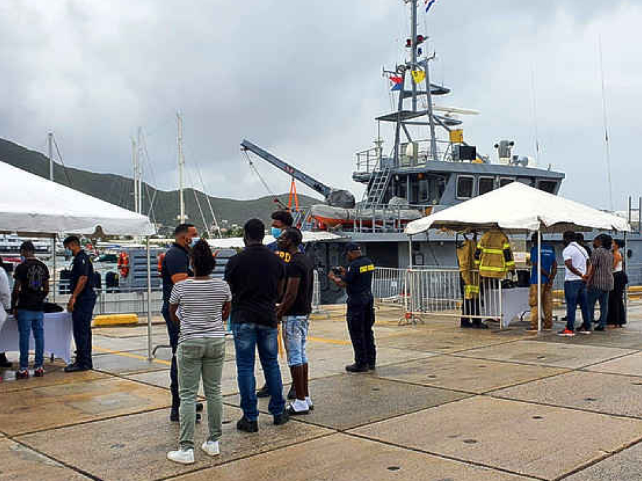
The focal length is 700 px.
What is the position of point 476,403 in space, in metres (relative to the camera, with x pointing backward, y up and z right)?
(-7.02, -1.63, 1.56)

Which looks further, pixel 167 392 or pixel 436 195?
pixel 436 195

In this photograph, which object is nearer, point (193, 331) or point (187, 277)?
point (193, 331)

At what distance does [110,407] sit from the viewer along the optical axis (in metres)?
7.26

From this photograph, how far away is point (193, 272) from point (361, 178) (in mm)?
21161

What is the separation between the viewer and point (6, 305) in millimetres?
8620

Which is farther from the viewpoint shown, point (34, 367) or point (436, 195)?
point (436, 195)

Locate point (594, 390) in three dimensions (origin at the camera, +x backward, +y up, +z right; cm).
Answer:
(-740, -160, 290)

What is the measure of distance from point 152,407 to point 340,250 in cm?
1480

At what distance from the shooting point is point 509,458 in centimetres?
518

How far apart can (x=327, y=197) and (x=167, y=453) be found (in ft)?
60.5

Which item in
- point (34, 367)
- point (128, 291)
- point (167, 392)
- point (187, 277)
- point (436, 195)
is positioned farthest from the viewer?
point (436, 195)

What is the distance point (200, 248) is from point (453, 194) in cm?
1953

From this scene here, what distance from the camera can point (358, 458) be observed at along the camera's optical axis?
5300mm

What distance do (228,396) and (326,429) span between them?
6.11 feet

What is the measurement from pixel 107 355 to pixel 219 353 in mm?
6118

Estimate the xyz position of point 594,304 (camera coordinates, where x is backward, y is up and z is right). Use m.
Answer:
(-12.46, -1.14, 4.89)

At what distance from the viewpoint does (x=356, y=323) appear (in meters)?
8.72

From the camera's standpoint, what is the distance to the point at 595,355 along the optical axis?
978 centimetres

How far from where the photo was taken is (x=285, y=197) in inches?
1408

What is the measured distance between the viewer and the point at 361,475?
4.89 m

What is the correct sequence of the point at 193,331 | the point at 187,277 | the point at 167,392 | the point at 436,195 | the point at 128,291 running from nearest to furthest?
the point at 193,331
the point at 187,277
the point at 167,392
the point at 128,291
the point at 436,195

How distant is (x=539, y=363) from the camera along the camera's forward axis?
9.33 meters
